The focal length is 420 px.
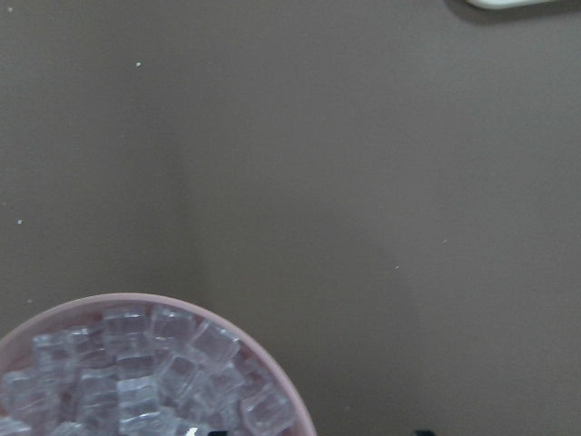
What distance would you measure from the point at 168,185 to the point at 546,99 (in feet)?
0.925

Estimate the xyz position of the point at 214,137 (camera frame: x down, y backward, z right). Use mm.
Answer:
(-62, -315, -57)

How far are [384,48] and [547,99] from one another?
0.403ft

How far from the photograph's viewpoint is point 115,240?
0.312 metres

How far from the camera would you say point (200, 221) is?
12.19 inches

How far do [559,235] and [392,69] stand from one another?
0.167m

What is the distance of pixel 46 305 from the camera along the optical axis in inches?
12.23

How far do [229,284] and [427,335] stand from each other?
14.3 cm

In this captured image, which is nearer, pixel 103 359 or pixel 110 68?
pixel 103 359

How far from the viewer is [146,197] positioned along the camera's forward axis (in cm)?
31.4

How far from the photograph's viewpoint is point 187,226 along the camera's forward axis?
310 mm

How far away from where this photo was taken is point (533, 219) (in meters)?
0.296

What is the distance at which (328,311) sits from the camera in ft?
0.982

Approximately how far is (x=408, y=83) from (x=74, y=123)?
252 millimetres

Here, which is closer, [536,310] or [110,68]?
[536,310]

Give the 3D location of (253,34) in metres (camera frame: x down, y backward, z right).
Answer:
(-0.141, -0.320, -0.028)

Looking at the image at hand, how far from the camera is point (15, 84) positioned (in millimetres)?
327

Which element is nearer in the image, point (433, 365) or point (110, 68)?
point (433, 365)

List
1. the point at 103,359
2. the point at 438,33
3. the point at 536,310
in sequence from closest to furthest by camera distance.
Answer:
1. the point at 103,359
2. the point at 536,310
3. the point at 438,33

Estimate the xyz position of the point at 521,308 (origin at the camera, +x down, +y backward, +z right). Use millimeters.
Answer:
(61, -291, 159)

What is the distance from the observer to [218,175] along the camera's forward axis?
31.2 cm

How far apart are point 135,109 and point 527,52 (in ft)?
0.962

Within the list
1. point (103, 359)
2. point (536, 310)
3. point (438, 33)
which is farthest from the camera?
point (438, 33)
